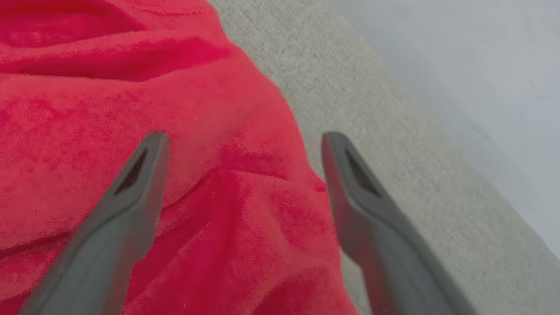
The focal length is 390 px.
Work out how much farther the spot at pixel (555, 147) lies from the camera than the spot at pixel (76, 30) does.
Approximately 27 cm
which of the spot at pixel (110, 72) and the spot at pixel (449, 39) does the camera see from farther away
The spot at pixel (449, 39)
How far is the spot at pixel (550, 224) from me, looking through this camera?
Approximately 52 cm
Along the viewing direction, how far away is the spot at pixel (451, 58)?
Approximately 40 cm
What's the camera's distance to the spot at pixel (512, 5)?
Approximately 33 cm
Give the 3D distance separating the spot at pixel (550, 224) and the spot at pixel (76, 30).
Approximately 58 cm
